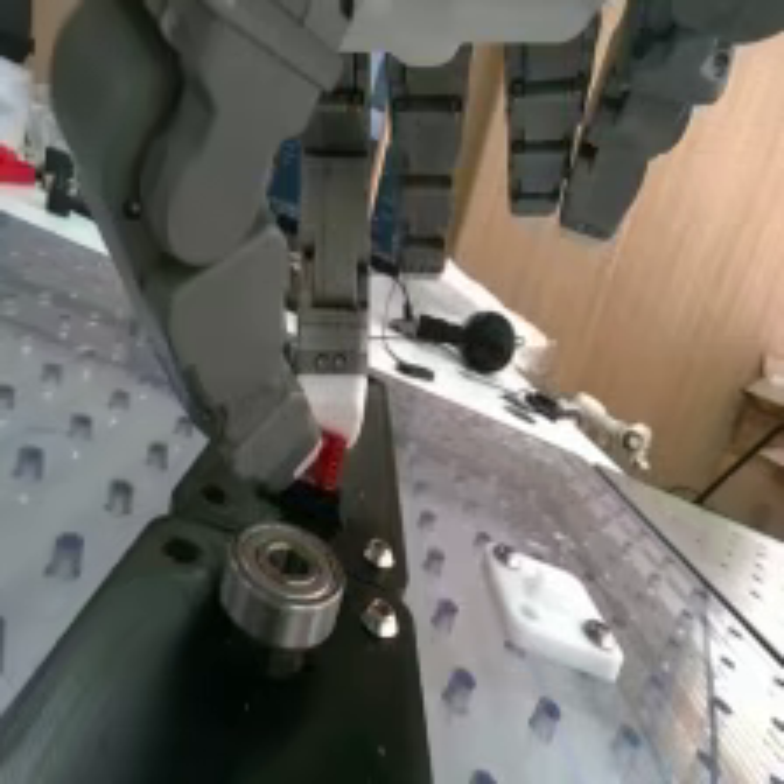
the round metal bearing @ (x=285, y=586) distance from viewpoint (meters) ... 0.09
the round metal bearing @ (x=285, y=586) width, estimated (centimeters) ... 2
